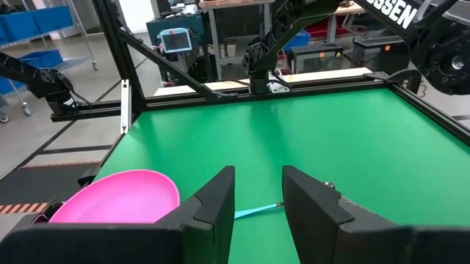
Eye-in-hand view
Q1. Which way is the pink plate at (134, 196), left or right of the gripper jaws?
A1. left

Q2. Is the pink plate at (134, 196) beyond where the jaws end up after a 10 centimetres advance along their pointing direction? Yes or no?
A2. yes

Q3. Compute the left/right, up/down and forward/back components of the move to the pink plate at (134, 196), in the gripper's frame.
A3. 18.6 centimetres to the left / 19.0 centimetres down / 24.8 centimetres forward

